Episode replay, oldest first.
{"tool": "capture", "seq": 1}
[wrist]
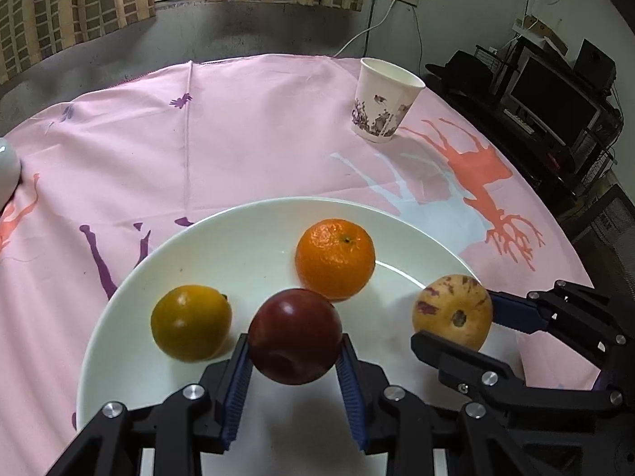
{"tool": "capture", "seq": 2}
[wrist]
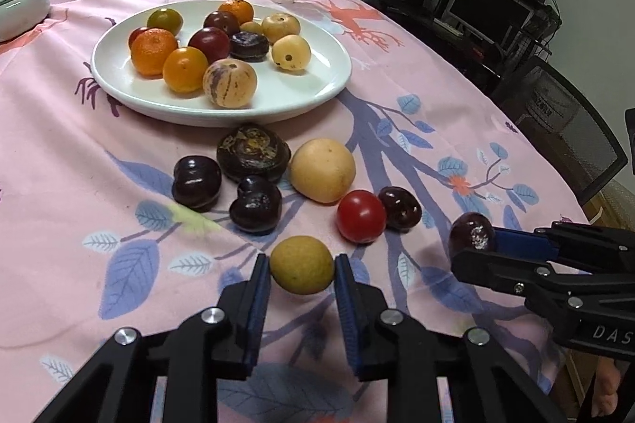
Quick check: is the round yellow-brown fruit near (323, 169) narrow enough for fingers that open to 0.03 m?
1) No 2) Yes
1) No
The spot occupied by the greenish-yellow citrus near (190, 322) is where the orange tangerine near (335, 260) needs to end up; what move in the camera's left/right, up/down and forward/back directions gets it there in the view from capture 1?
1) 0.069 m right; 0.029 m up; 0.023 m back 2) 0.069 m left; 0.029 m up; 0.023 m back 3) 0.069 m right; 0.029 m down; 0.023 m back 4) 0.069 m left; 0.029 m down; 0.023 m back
4) 0.069 m left; 0.029 m down; 0.023 m back
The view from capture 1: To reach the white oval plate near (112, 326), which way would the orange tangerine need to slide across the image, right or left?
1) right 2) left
2) left
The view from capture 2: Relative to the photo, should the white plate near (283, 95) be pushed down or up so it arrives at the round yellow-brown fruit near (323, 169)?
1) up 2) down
2) down
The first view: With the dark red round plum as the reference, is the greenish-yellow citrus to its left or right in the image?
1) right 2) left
2) left
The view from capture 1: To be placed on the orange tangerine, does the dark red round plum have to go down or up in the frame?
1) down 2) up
2) up
